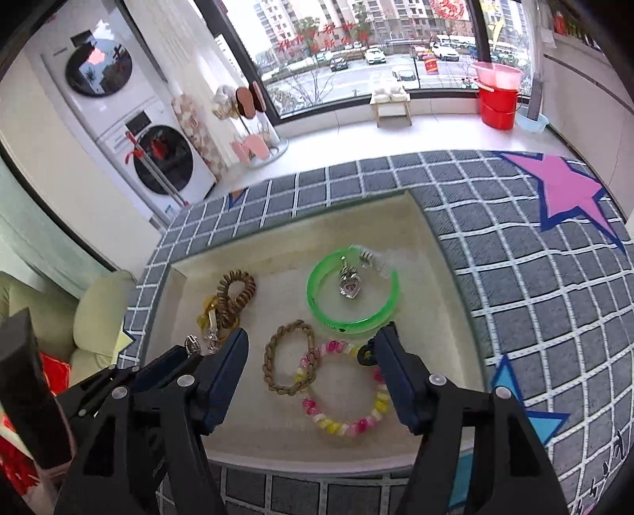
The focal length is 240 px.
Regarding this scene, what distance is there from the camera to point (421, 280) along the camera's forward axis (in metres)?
0.184

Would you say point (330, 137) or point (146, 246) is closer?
point (146, 246)

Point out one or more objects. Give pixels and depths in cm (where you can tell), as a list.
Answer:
- braided ring [289, 363]
- brown coil tie [235, 295]
- green bangle [356, 327]
- black clip [366, 354]: 15.4 cm
- tray [428, 237]: 18.0 cm
- bead bracelet [344, 391]

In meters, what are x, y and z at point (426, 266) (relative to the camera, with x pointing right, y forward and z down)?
(0.098, 0.188, -0.003)

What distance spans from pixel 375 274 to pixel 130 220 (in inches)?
41.87

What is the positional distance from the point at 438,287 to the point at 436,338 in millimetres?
42

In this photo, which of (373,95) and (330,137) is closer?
(373,95)

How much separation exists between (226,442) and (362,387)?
0.123m

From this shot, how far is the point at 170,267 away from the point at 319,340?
0.211m

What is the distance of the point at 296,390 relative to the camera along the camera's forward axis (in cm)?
16.2

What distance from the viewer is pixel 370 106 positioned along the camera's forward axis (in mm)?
1443

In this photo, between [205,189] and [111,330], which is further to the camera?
[205,189]

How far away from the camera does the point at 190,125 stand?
133.3 cm

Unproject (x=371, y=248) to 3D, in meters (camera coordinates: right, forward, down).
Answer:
(0.055, 0.216, -0.019)

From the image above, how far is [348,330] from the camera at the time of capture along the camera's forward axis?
6.70 inches

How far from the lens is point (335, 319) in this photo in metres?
0.188

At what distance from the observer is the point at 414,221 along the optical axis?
204 mm

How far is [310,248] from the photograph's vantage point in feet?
0.781
